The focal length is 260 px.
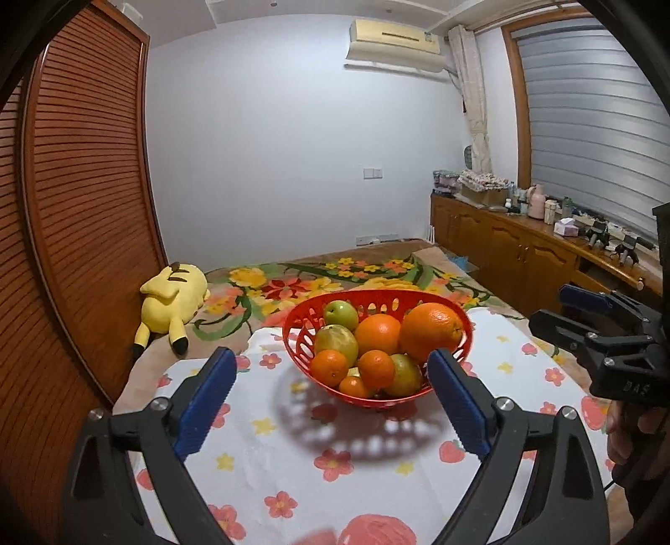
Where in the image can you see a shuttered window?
(586, 138)

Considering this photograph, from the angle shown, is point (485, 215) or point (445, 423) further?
point (485, 215)

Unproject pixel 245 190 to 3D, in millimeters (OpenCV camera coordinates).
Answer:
(-699, -696, 1891)

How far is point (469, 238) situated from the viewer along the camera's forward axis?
1800 millimetres

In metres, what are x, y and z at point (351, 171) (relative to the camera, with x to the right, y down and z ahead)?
(0.154, -0.887, 2.009)

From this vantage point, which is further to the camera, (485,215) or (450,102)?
(450,102)

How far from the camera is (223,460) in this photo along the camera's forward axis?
23.3 cm

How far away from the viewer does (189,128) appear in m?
1.55

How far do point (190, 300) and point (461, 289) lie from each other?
1181 millimetres

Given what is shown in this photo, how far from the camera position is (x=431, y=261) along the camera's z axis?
137.5cm

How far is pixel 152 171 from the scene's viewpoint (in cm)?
160.5

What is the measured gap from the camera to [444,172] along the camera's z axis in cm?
200.3

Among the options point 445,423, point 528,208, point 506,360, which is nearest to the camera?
point 445,423

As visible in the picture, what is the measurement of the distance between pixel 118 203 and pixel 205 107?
1359mm

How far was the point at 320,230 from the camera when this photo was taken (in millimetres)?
2173

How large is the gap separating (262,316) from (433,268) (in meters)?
0.90

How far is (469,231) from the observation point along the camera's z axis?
177.8cm

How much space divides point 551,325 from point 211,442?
0.37 metres
